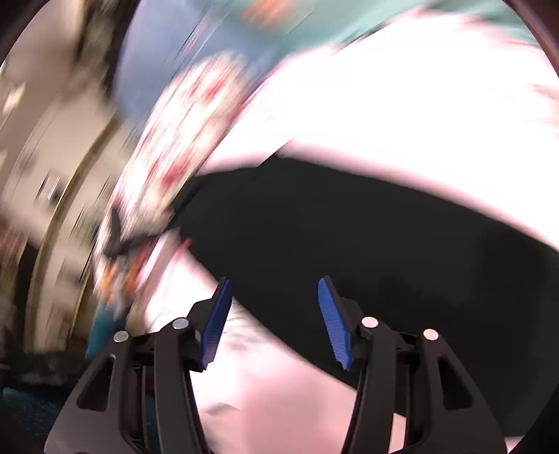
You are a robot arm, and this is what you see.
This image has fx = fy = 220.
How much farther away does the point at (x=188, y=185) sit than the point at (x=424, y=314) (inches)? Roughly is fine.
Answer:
13 inches
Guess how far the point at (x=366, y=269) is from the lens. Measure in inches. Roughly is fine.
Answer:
7 inches
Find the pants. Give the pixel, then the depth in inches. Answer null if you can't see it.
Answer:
(x=367, y=238), 8 inches
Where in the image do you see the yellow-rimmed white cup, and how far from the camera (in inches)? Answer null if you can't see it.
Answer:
null
